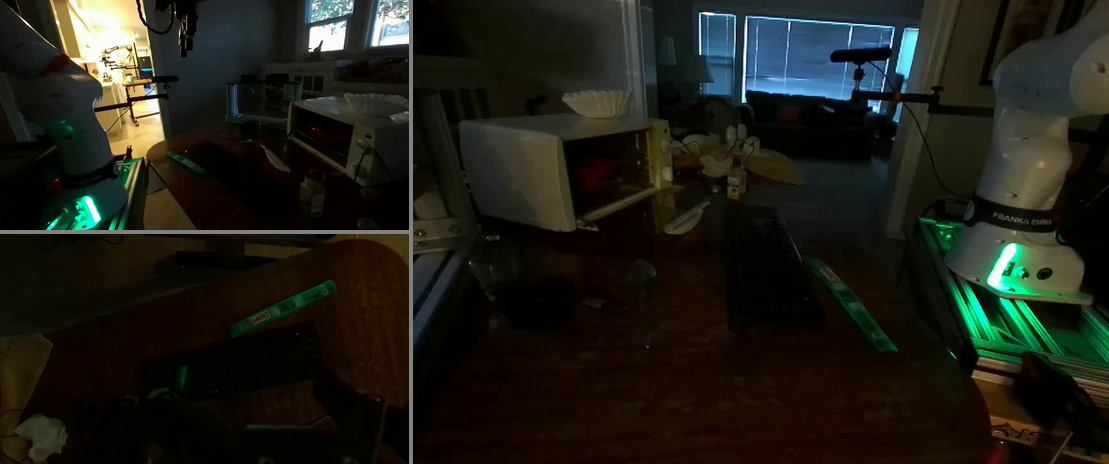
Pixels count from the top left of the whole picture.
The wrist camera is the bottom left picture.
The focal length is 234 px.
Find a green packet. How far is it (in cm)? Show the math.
Location: (282, 309)
Edges: (229, 332), (335, 284)
Size in pixels = √((335 − 229)² + (332 − 284)²) = 116 px
Actual size ≈ 25.9 cm
Distance = focal length × actual size ÷ size in pixels = 234 × 25.9 ÷ 116 = 52.2 cm
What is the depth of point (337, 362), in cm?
55.8
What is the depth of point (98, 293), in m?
1.399
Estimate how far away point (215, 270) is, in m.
1.265
